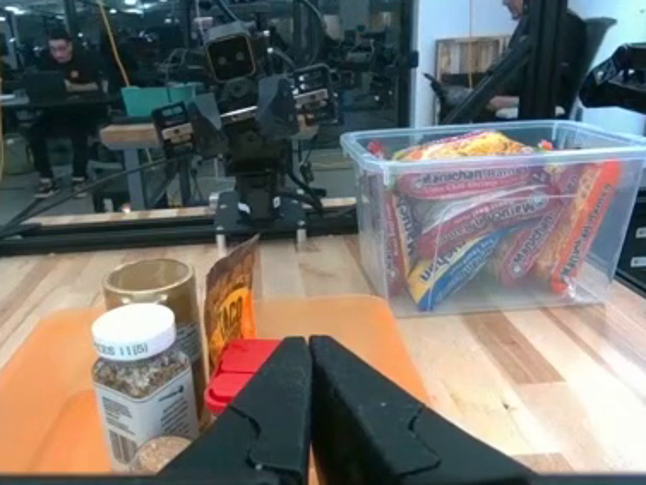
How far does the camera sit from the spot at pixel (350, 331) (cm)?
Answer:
43.4 cm
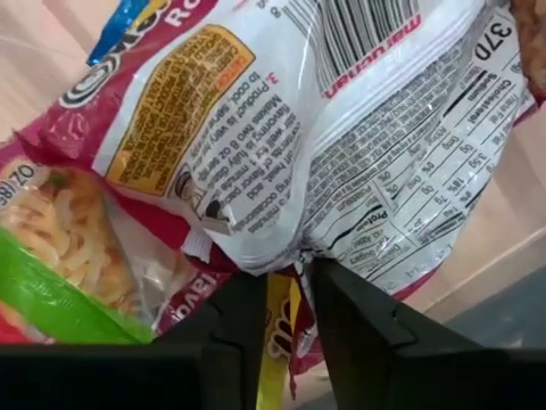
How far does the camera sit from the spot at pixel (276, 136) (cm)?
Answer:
8.7 cm
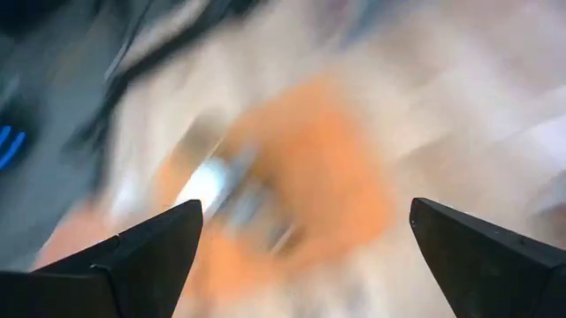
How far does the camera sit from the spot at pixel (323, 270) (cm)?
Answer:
29.9 cm
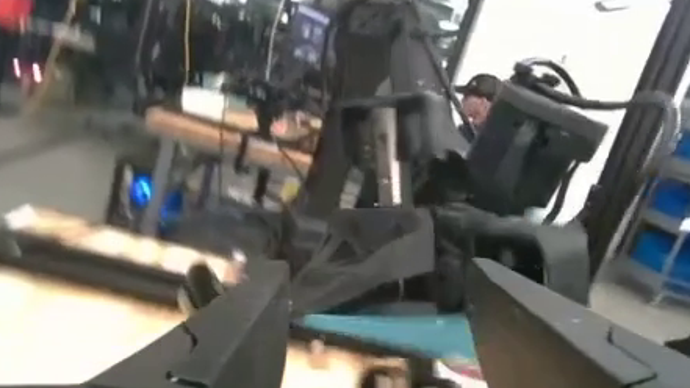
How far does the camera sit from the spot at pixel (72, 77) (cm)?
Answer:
414.2 cm
